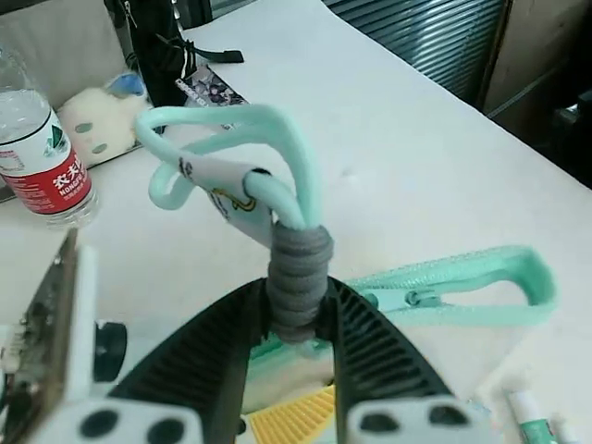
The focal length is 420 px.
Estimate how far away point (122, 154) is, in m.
0.458
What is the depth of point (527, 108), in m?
1.369
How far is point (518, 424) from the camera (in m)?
0.325
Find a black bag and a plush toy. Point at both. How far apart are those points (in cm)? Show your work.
Black bag: pixel (162, 47), depth ≈ 45.4 cm
Plush toy: pixel (93, 115), depth ≈ 43.2 cm
Difference in the image plane ≈ 10.1 cm
Depth difference = 45.4 - 43.2 = 2.2 cm
Distance = √(difference in the image plane² + depth difference²) = √(10.1² + 2.2²) = 10.3 cm
